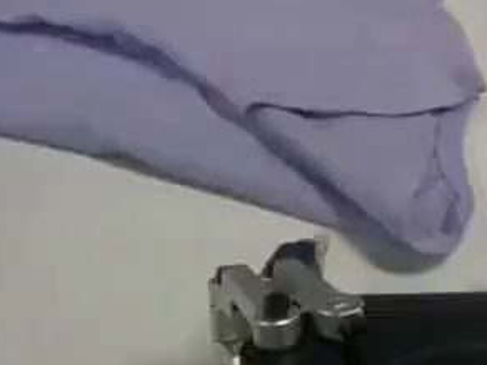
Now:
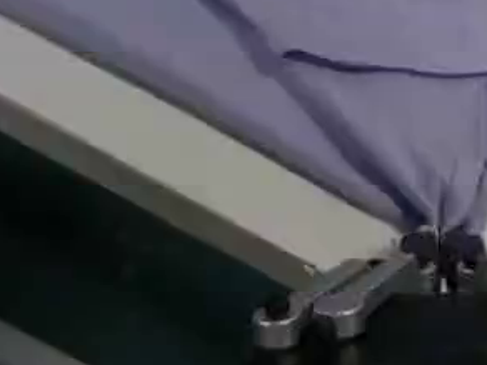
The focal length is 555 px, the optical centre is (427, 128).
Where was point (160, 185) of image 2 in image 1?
out of view
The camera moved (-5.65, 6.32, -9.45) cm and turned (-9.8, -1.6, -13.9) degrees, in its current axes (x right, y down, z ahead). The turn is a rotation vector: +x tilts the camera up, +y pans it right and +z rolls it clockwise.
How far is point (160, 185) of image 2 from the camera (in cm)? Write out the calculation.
Match in image 1: out of view, so can't triangulate
Depth by eye ≈ 20.5 cm
